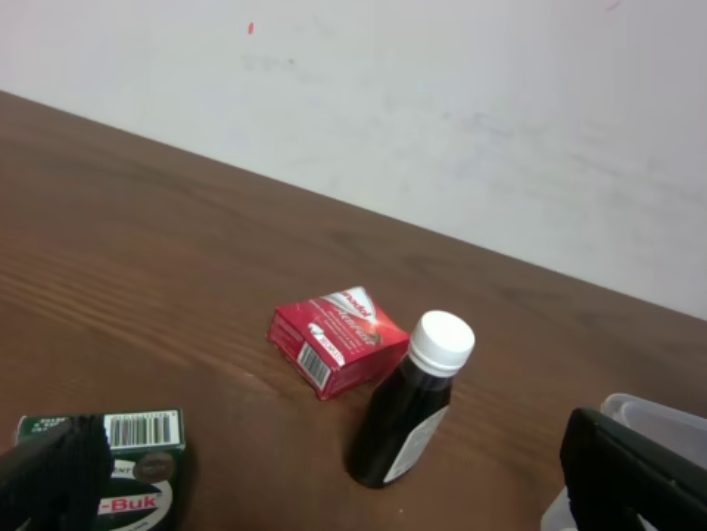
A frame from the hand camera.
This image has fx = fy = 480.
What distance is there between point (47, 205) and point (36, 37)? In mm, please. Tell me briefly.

Somewhere around 318 millimeters.

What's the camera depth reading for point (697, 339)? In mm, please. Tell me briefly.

It's roughly 594 millimeters from the lens.

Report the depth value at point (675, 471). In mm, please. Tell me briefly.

I'd say 70 millimeters.

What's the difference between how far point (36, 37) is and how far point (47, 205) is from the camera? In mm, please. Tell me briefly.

Just about 163 millimeters.

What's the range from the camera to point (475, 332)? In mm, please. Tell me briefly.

About 464 millimeters from the camera.

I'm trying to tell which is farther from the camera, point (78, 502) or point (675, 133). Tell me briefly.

The more distant is point (675, 133).

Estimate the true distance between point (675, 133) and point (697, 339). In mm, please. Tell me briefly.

It comes to 246 millimeters.

